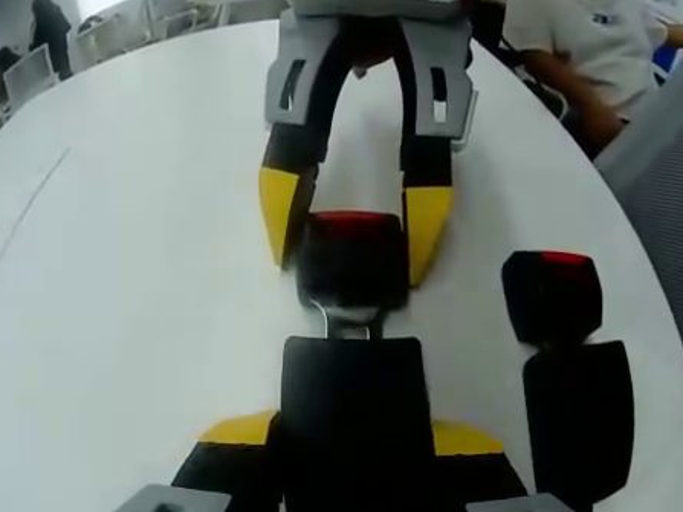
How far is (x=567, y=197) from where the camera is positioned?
8.32 inches

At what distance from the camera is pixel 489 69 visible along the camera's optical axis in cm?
37.8

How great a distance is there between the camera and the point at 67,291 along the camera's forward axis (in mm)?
154

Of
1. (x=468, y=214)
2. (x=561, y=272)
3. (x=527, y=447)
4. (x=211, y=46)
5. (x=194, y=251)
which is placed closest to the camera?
(x=527, y=447)

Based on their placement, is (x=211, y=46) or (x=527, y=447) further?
(x=211, y=46)

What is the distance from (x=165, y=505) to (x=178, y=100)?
37.2 centimetres

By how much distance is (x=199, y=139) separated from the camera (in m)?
0.244

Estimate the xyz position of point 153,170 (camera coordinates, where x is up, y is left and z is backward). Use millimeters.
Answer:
(69, 150, -221)

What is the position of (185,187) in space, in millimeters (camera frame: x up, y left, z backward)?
(49, 110, -207)

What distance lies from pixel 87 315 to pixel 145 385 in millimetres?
65

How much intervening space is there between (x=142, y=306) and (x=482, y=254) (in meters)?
0.193

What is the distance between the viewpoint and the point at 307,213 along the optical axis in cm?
17.0

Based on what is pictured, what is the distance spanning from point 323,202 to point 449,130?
0.090m

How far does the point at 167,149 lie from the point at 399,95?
0.225 m

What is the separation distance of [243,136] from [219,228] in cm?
10.0

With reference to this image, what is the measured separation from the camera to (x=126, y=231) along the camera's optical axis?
0.183 m

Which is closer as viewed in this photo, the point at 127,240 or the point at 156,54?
the point at 127,240

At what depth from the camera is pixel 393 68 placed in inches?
13.49

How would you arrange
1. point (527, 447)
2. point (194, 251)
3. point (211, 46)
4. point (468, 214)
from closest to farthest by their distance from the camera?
point (527, 447) → point (194, 251) → point (468, 214) → point (211, 46)

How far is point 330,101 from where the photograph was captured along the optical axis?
0.156 metres

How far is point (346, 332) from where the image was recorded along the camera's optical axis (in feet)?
0.477

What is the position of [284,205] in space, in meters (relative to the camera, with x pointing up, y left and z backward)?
(0.024, 0.027, -0.154)
